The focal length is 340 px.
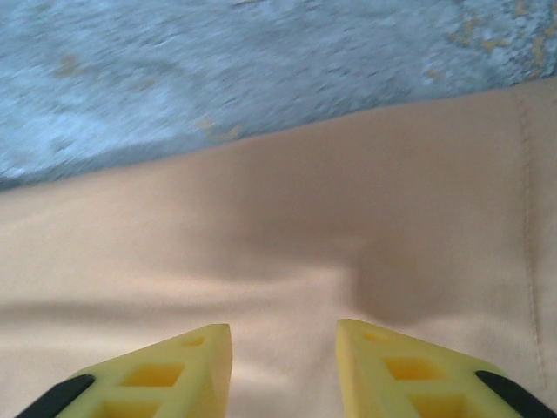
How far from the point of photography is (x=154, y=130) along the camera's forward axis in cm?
10.3

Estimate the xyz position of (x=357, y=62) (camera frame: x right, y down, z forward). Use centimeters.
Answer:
(2.0, -3.8, 8.6)

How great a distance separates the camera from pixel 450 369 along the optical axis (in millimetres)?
64

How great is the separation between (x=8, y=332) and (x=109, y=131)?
0.105 meters

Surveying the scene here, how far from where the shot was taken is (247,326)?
117mm

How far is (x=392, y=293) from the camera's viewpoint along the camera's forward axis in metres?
0.102

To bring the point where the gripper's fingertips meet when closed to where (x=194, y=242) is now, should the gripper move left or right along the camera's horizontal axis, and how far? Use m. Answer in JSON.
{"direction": "left", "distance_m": 0.029}

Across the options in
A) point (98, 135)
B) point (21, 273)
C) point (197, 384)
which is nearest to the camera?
point (197, 384)

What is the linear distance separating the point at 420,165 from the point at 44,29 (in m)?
0.116

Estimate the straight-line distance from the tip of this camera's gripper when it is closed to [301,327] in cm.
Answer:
2.1

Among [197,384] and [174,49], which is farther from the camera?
[174,49]

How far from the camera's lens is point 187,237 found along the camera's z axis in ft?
0.366

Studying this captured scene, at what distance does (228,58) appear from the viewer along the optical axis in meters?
0.093

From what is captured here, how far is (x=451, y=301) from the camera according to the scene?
0.326ft

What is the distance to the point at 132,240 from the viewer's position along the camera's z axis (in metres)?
0.116

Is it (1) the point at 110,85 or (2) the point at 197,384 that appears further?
(1) the point at 110,85

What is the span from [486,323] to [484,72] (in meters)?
0.070

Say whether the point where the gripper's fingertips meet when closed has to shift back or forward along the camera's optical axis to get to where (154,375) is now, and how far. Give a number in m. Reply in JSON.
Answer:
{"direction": "back", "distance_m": 0.021}

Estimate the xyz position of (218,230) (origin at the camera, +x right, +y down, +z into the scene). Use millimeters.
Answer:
(-20, 7, 108)

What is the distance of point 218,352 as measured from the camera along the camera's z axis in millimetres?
78

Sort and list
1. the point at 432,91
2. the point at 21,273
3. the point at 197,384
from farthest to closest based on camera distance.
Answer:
the point at 21,273 > the point at 432,91 > the point at 197,384

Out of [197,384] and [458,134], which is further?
[458,134]

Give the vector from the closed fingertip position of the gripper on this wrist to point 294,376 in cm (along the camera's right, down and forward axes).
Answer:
(0.4, 2.4, 2.6)

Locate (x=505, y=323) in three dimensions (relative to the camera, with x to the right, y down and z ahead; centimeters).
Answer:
(6.6, 3.3, 9.8)

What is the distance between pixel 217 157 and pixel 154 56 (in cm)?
3.3

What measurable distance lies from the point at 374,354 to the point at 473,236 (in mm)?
46
